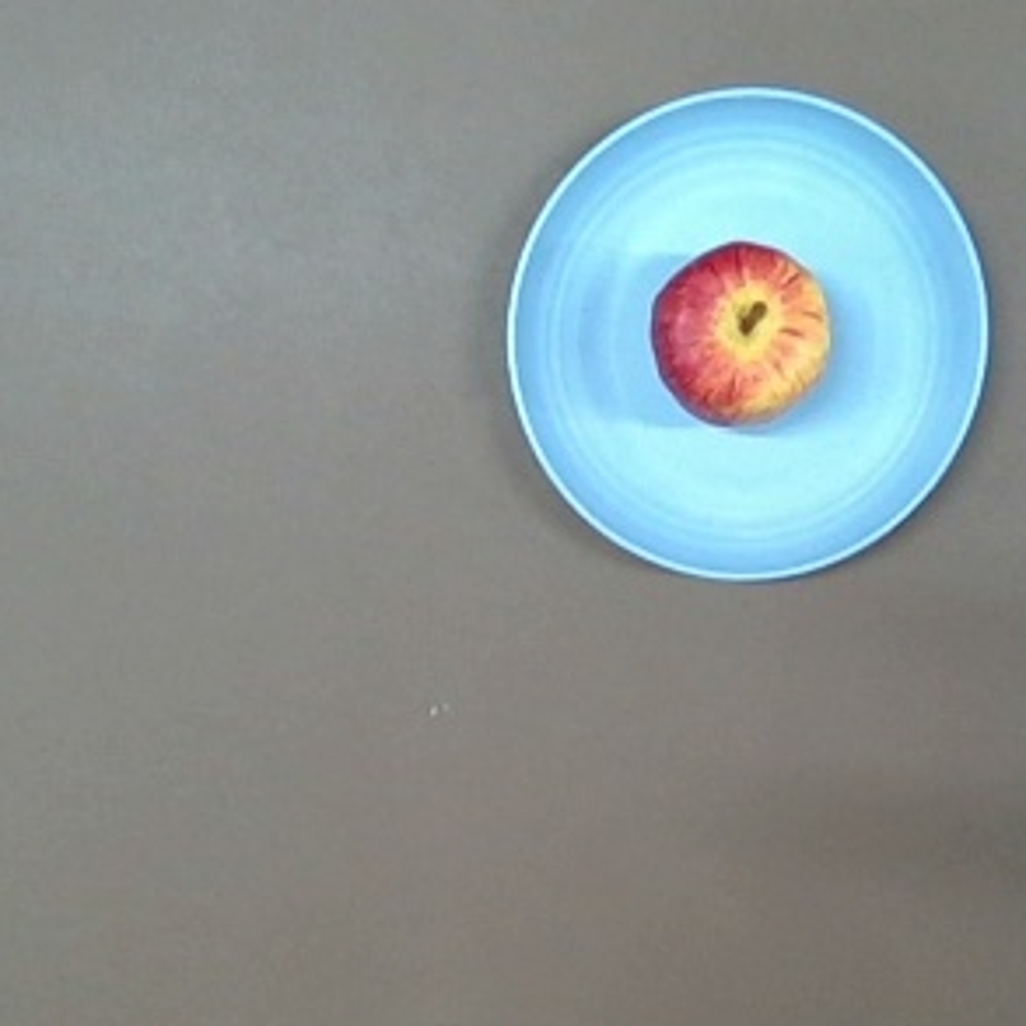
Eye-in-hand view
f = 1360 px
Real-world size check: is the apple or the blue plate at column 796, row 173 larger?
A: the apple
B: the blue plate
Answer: B
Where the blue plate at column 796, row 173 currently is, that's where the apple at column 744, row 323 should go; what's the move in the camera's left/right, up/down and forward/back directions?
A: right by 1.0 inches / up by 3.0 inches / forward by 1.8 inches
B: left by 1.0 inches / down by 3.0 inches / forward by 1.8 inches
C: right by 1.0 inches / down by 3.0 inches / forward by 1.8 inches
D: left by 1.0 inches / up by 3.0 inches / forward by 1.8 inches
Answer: A
